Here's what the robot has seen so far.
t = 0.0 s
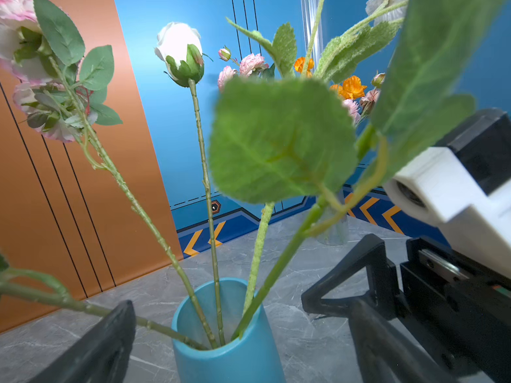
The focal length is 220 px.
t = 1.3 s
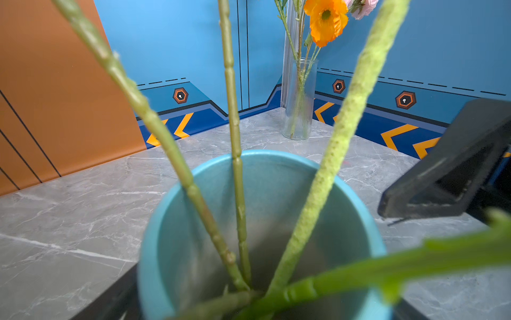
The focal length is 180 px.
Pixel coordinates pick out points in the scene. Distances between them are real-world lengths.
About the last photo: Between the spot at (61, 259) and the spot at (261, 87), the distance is 69 cm.
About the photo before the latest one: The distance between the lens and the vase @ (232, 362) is 14 cm.
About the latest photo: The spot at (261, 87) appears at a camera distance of 72 cm.
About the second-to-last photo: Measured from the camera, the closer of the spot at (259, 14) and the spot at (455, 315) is the spot at (455, 315).
